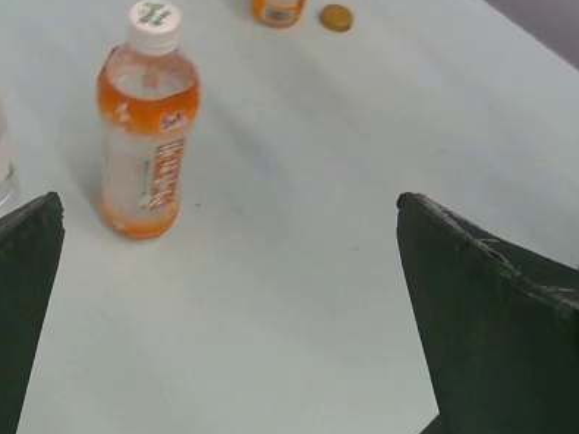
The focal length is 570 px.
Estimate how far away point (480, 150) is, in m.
0.604
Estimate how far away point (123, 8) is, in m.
0.656
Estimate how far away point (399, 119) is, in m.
0.613
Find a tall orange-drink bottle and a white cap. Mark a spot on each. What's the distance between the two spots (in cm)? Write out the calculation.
Tall orange-drink bottle: at (147, 82), depth ≈ 34.4 cm
White cap: at (153, 16), depth ≈ 32.4 cm
Gap in the image plane ≈ 3.6 cm
Depth gap = 34.4 − 32.4 = 2.0 cm
Total distance = √(gap in the image plane² + depth gap²) = √(3.6² + 2.0²) = 4.1 cm
